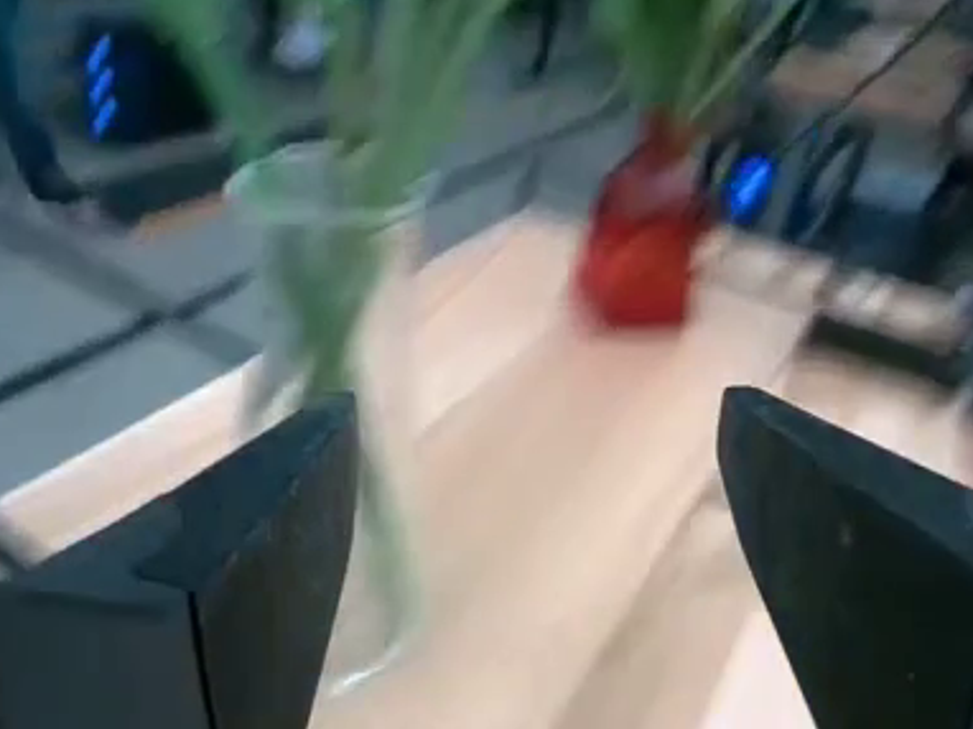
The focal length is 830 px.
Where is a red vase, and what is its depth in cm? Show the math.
Pixel: (632, 279)
Edges: (626, 326), (664, 115)
Apparent size = √((664 - 626)² + (326 - 115)²) = 214 px
True size ≈ 10.8 cm
Depth = focal length × true size / apparent size = 830 × 10.8 / 214 = 41.9 cm
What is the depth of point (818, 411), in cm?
63.6
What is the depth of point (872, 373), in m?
0.693
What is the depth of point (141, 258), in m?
2.477
